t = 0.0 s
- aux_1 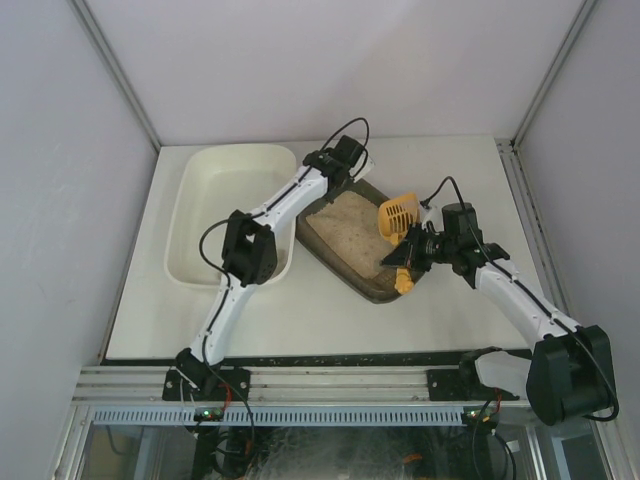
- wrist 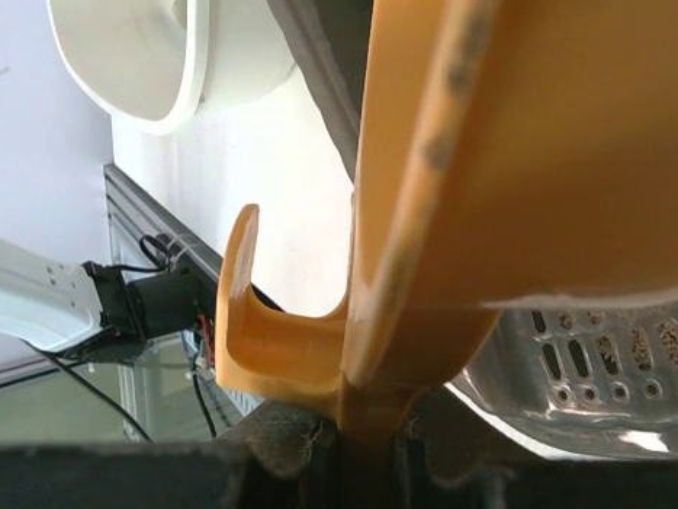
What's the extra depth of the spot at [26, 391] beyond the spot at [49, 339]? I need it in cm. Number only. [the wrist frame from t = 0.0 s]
37.0
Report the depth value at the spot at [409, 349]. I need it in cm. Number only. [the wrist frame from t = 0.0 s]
8.1
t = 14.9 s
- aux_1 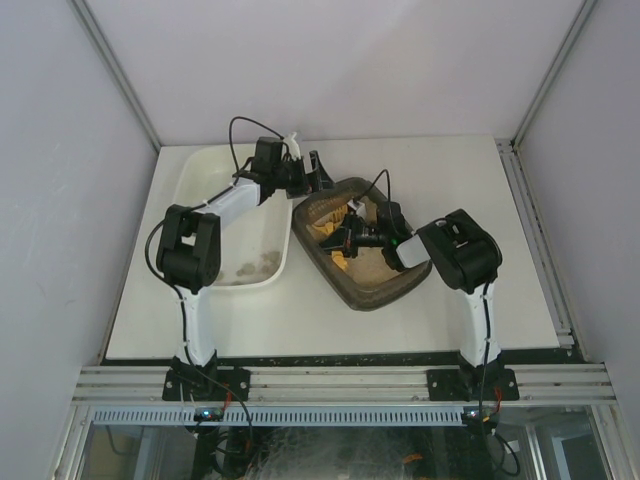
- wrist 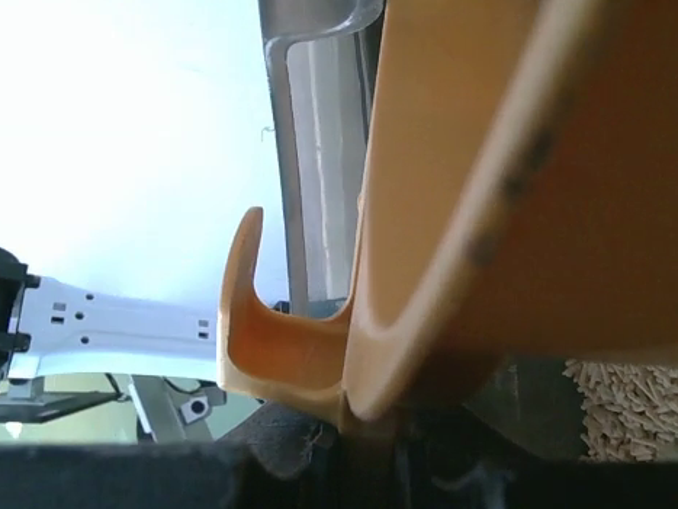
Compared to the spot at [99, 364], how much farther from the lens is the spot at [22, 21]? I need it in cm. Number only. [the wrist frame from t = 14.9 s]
18.3
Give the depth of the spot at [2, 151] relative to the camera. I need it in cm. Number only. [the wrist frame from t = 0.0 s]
73.1
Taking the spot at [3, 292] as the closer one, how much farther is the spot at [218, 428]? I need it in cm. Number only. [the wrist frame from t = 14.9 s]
75.9
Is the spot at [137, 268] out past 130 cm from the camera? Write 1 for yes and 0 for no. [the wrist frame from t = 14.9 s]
0
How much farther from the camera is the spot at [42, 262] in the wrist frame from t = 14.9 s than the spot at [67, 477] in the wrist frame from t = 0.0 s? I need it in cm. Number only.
78.2
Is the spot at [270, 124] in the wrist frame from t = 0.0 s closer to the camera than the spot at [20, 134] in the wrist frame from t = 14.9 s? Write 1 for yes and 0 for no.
1
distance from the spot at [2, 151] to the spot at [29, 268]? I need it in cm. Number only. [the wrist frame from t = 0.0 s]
38.5
